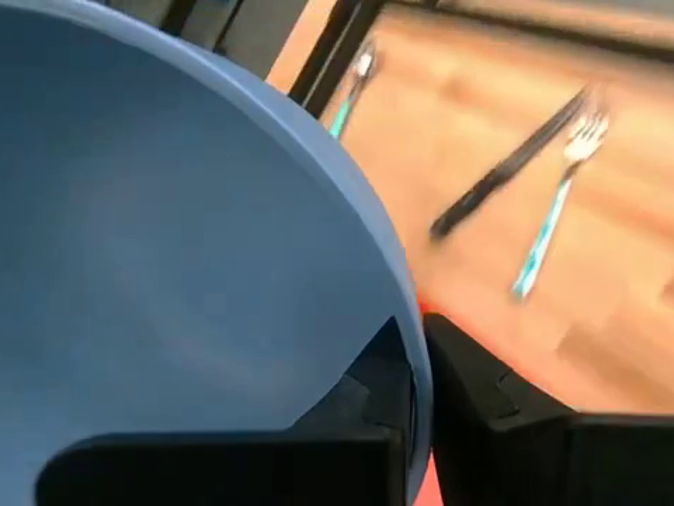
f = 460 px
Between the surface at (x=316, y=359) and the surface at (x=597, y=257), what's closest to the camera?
surface at (x=316, y=359)
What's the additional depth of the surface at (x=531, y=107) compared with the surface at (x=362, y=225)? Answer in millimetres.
402
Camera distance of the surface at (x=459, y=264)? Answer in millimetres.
491
